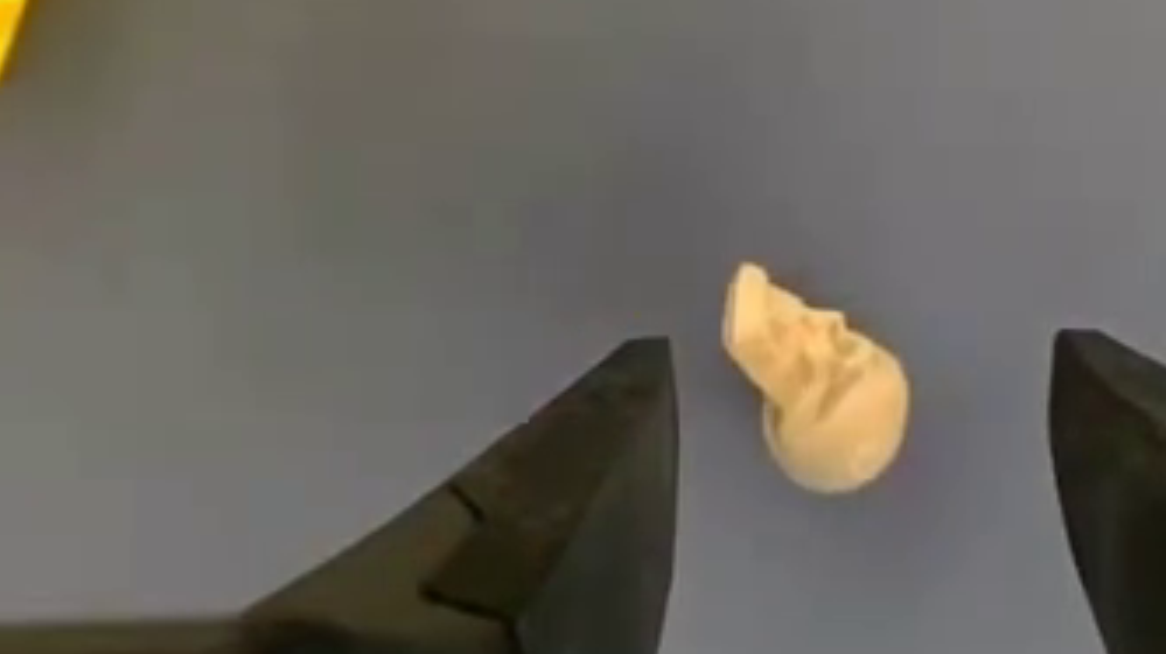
From the viewpoint of this photo, the tiny cream plastic skull at (817,386) is 0.12 meters away.
Physically, the tiny cream plastic skull at (817,386) is about 0.02 meters in length.
